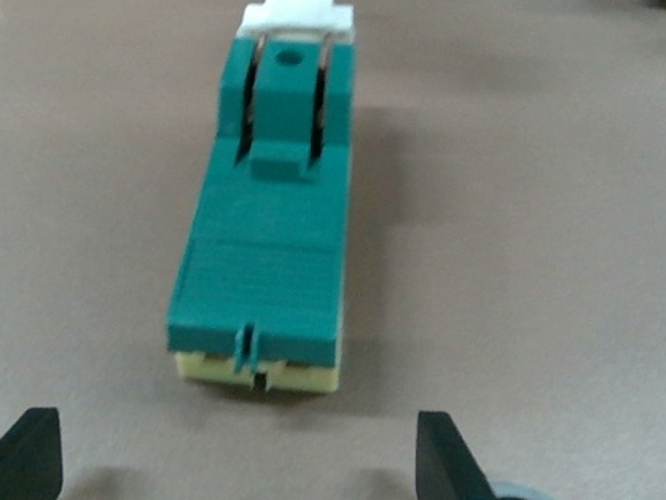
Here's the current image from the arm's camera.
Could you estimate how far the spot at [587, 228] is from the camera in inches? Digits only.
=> 8.6
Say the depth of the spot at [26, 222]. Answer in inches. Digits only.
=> 8.0
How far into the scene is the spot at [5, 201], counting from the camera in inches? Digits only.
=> 8.2
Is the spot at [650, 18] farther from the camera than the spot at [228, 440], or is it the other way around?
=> spot at [650, 18]
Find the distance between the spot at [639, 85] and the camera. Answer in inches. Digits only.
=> 10.8
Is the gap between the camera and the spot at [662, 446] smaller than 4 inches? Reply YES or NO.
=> NO.
